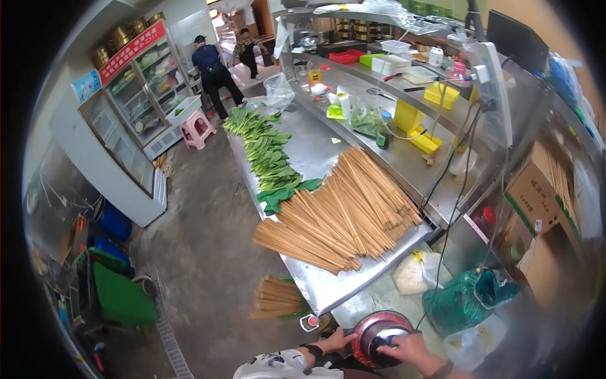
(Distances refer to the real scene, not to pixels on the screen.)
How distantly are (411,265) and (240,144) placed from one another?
3.971 feet

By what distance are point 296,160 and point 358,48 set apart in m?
0.804

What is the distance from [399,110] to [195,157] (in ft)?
8.239

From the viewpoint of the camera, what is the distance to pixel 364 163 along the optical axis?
2.957ft

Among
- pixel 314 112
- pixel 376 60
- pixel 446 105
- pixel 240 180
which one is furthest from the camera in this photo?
pixel 240 180

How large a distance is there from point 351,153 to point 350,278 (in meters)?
0.574

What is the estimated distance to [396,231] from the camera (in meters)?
0.748

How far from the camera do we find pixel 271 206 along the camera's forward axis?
2.702 feet

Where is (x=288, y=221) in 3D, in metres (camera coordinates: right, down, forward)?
(-0.145, 0.130, 0.824)

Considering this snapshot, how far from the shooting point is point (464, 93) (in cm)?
174.0

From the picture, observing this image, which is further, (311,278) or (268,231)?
(268,231)

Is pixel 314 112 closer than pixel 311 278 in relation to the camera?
No

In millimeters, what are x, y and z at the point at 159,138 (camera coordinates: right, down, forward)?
(-2472, -809, 2104)

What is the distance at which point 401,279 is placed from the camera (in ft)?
2.329

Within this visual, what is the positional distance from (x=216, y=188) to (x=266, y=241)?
144.1 cm

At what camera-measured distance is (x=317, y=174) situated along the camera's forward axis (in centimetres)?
100.6

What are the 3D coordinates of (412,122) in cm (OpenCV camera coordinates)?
(46.0, -34.9, 86.8)

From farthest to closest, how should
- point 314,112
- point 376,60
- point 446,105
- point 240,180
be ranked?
point 240,180
point 314,112
point 376,60
point 446,105

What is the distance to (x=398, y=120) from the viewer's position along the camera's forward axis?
91.5cm

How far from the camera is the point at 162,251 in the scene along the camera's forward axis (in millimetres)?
1484

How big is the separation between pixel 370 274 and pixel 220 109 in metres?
3.129

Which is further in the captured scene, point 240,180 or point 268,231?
point 240,180

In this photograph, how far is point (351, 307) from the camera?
2.358 ft
